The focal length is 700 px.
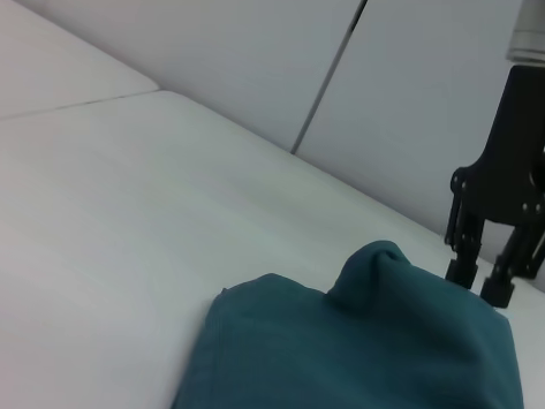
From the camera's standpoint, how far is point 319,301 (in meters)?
0.442

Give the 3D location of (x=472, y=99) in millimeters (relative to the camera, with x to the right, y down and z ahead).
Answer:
(219, -114, 777)

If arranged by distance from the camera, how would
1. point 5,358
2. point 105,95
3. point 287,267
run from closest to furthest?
1. point 5,358
2. point 287,267
3. point 105,95

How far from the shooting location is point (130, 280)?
466mm

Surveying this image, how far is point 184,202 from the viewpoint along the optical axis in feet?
2.000

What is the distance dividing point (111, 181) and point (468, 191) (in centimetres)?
29.2

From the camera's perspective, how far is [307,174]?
812mm

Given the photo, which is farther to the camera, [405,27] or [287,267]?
[405,27]

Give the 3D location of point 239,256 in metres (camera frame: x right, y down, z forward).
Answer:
(-0.027, 0.042, 0.561)

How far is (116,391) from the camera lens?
1.206 ft

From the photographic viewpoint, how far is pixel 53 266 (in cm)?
44.5

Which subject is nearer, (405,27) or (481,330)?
(481,330)

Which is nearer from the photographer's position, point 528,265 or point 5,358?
point 5,358

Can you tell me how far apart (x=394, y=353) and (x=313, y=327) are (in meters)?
0.050

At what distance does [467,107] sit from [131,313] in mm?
492

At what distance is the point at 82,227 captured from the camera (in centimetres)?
50.1

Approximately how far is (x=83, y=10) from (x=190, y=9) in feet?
0.498

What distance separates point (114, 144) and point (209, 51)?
257mm

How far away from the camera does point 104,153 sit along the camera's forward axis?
631mm

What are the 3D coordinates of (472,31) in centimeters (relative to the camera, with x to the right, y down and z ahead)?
(21.2, -18.3, 76.0)

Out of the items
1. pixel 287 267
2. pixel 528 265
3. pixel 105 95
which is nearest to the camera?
pixel 528 265

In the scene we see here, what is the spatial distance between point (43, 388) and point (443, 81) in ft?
1.889

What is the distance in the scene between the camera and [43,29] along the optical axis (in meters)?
0.880
